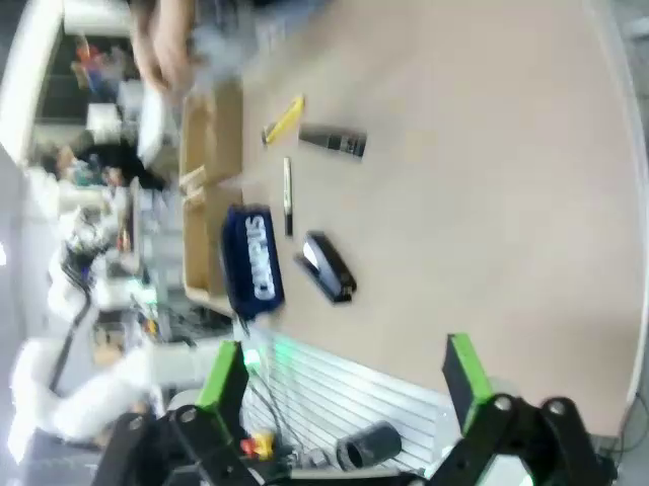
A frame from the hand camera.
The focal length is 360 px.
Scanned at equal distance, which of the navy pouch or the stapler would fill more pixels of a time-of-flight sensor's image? the navy pouch
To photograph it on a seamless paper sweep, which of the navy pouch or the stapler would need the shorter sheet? the stapler
